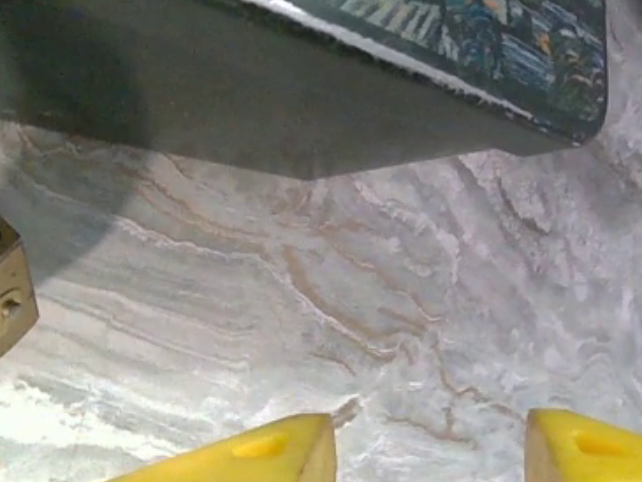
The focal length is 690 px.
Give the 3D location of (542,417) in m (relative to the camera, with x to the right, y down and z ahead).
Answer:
(0.028, 0.022, 0.085)

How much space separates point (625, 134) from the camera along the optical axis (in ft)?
1.09

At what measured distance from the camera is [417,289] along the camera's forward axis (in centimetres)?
22.2

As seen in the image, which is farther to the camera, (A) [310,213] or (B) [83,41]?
(A) [310,213]

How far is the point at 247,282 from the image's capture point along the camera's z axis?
0.18m

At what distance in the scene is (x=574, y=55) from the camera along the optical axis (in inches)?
5.03

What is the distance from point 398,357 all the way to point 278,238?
0.06m

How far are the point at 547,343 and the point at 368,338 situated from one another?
101 millimetres

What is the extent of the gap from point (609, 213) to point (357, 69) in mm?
258

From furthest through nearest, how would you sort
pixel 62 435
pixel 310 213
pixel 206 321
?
pixel 310 213, pixel 206 321, pixel 62 435

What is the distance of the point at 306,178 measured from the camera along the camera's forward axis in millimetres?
190

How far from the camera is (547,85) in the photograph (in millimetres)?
121

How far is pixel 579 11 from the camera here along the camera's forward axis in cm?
13.1

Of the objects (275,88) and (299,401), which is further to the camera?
(299,401)

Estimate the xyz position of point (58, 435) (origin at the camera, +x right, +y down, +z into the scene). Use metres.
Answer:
(-0.052, 0.039, 0.150)

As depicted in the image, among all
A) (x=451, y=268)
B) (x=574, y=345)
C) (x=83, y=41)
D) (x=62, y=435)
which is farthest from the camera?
(x=574, y=345)

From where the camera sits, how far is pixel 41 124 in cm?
14.5

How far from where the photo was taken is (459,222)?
23.8cm

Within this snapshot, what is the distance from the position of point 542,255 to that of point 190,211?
15.8cm

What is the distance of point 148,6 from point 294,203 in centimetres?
11.5

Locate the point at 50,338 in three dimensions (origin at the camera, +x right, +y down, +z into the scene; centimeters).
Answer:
(-5.4, 1.9, 14.9)

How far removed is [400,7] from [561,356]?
0.22m

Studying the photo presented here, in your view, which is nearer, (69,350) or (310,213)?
(69,350)
